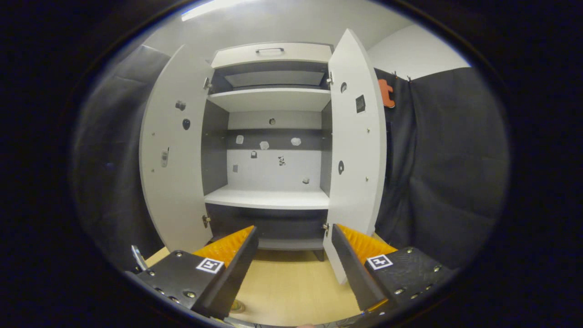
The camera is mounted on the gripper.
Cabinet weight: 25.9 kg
> Quick check: how far is the open cabinet @ 271,196 from the surface at 306,260?
Roughly 37.8 cm
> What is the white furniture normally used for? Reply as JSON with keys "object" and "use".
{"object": "cabinet", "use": "storing things"}
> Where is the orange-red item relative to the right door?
The orange-red item is just to the right of the open right door, against the dark backdrop.
> The surface at 291,69 — depth?
Roughly 49.0 cm
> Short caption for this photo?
Gripper facing an open white cabinet
> Which one's nearer, the surface at 306,260 or the surface at 390,126?
The surface at 306,260
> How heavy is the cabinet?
The cabinet weighs 25.9 kg.
> How far away from the viewer does the surface at 195,228 sit?
Roughly 37.8 cm
